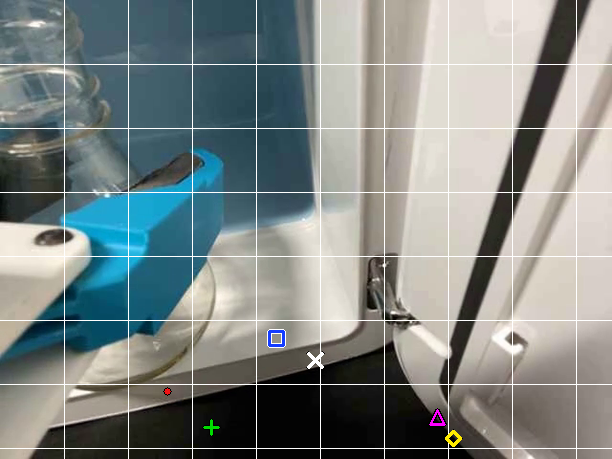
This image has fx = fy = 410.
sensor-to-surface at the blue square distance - 183 mm
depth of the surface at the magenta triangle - 172 mm
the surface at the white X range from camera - 192 mm
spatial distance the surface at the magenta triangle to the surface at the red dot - 116 mm
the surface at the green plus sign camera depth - 178 mm
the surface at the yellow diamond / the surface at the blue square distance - 81 mm
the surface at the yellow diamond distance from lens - 166 mm
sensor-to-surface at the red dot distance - 186 mm
